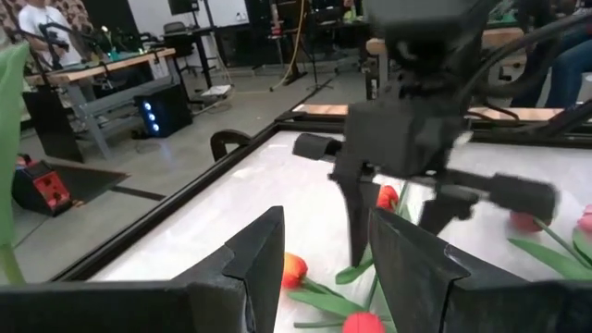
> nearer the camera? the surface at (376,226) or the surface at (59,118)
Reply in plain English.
The surface at (376,226) is nearer.
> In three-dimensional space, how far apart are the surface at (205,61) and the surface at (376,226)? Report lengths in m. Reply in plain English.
Best guess: 4.63 metres.
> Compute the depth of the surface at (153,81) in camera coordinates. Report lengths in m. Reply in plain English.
Looks like 3.31 metres.
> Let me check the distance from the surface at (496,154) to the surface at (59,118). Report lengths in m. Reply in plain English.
The distance is about 3.59 metres.
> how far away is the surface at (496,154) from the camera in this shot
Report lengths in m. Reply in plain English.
It's about 0.48 metres away.
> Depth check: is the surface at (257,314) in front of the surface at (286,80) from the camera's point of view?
yes
